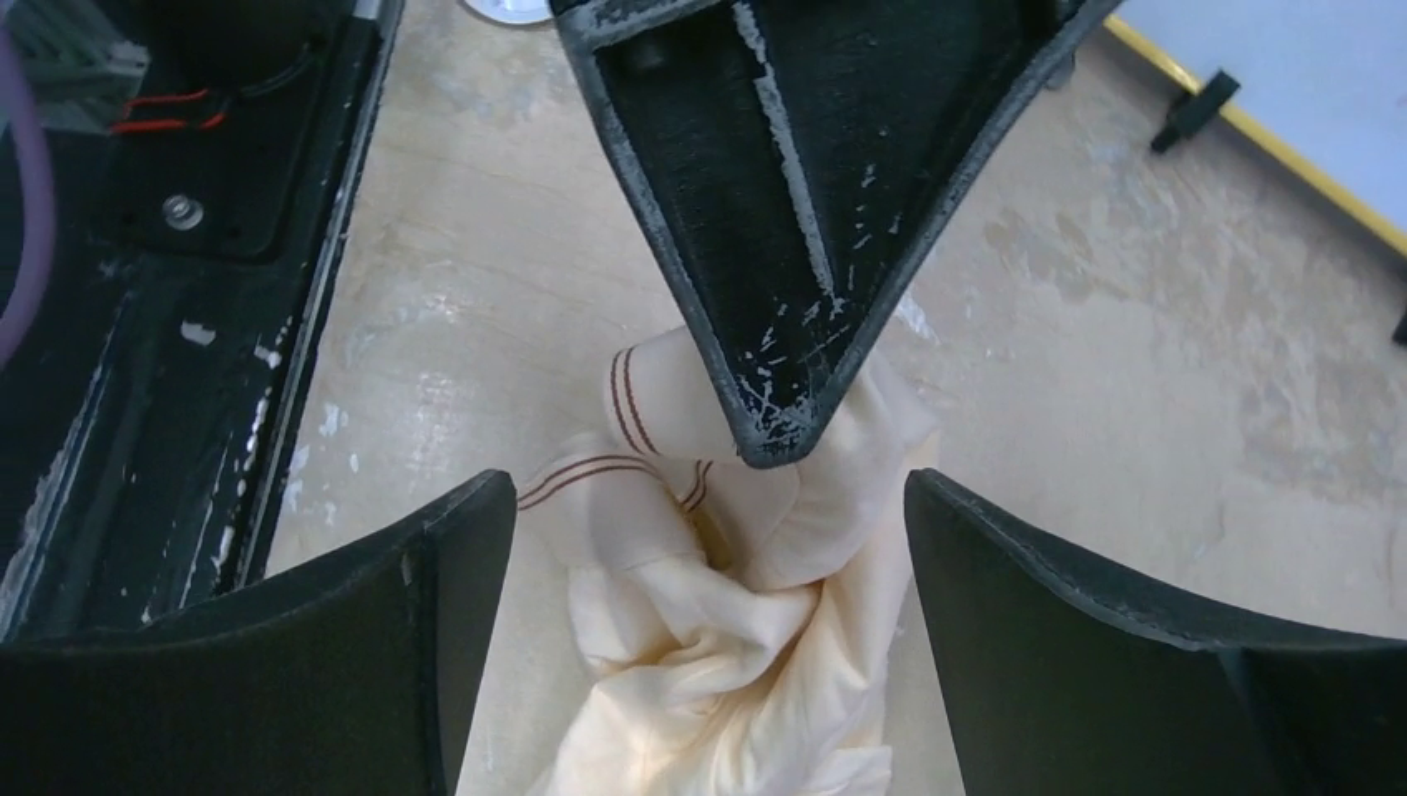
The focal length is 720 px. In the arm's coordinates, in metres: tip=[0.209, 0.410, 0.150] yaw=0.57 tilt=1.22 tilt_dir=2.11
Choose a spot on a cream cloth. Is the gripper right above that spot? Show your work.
Cream cloth: at (710, 587)
Spot straight below the gripper: (677, 561)
Offset right in the picture ~ 0.008 m
Offset up in the picture ~ -0.015 m
Picture right, in the arm's axes = (cos(yaw), sin(yaw)) = (cos(0.57), sin(0.57)) = (0.842, 0.540)
Picture up, in the arm's axes = (-sin(yaw), cos(yaw)) = (-0.540, 0.842)
Move = offset right * picture right + offset up * picture up = 0.008 * (0.842, 0.540) + (-0.015) * (-0.540, 0.842) = (0.015, -0.008) m
Goal = tip + move = (0.209, 0.410) + (0.015, -0.008) = (0.224, 0.402) m
Distance to move = sqrt(0.015**2 + (-0.008)**2) = 0.017 m
Lined up (within 0.02 m)? 0.017 < 0.02, so yes
